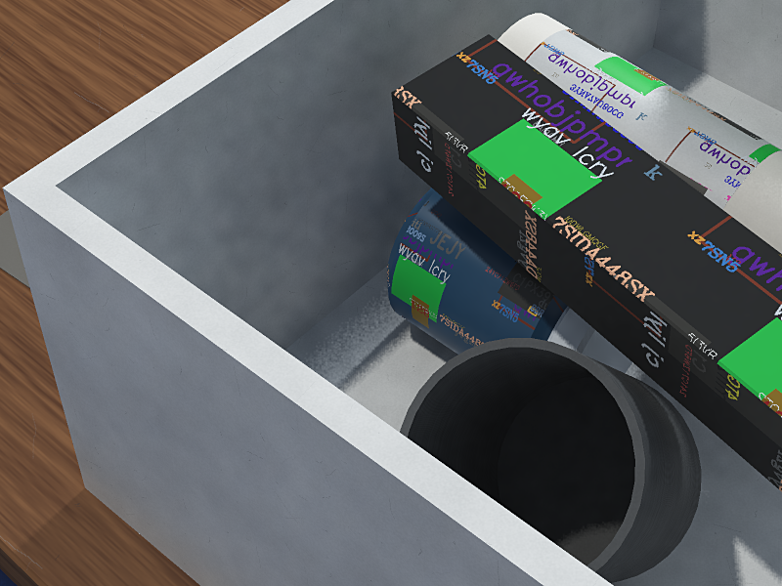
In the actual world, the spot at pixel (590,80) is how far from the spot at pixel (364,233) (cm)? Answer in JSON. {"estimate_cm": 12.7}
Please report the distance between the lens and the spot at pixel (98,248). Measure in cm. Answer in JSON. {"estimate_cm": 44.0}
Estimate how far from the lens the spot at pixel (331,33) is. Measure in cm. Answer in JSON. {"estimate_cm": 53.4}
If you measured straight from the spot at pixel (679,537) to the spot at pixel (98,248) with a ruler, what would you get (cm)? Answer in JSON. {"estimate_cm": 23.8}
